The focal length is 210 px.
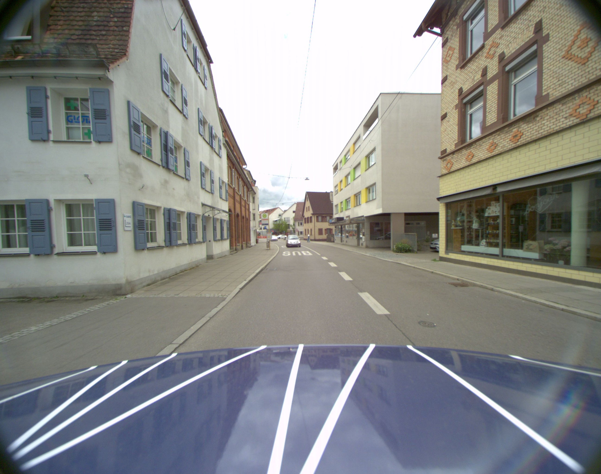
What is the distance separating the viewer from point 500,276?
22.7 ft

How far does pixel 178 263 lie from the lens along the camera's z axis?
820 centimetres

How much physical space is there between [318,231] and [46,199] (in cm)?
4098

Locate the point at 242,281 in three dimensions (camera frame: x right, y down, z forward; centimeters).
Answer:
(-208, 148, 738)

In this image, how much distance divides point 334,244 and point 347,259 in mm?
17040

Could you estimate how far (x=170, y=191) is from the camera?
25.2 feet

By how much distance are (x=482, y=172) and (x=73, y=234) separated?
1297 cm

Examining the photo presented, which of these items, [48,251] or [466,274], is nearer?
[48,251]

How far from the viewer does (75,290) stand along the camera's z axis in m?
5.21

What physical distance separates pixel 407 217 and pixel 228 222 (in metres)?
17.0

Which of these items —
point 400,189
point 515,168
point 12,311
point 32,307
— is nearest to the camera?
point 12,311

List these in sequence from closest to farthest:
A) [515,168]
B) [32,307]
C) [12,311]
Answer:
[12,311], [32,307], [515,168]

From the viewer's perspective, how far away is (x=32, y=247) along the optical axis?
498 centimetres

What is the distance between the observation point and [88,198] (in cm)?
515

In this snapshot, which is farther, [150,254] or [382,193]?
[382,193]

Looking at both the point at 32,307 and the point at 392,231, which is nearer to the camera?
the point at 32,307

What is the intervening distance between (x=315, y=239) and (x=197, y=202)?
3553 cm

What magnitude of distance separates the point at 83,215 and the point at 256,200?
29.2 m

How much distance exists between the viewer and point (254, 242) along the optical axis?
34.4 metres

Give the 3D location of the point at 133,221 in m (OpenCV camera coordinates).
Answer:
(-4.54, -0.49, 5.70)

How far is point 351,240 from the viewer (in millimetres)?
25923

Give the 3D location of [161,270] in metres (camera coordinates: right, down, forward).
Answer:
(-4.67, 1.04, 7.02)

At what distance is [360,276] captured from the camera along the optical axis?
26.2ft
